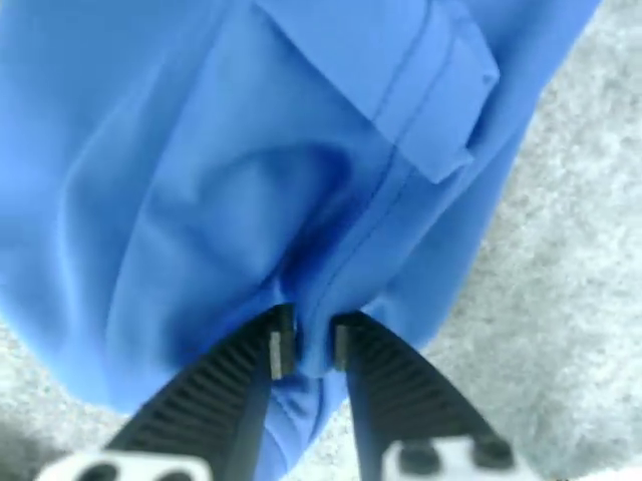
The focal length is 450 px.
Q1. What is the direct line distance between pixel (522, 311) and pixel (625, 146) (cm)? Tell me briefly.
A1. About 7.0cm, straight-line.

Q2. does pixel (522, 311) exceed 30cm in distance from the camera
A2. no

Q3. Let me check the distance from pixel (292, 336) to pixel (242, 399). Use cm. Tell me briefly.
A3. ~3.2cm

